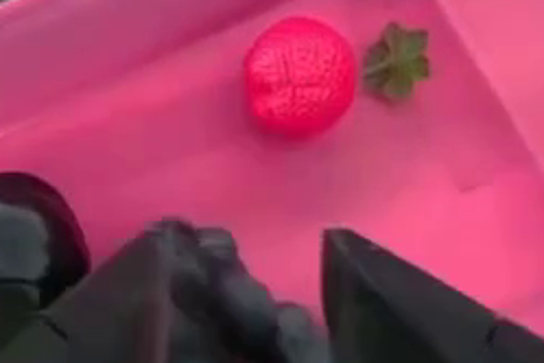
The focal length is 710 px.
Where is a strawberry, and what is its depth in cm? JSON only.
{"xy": [298, 66], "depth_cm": 21.8}
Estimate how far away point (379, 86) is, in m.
0.253
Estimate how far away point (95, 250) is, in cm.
23.9
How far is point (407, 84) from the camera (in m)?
0.252
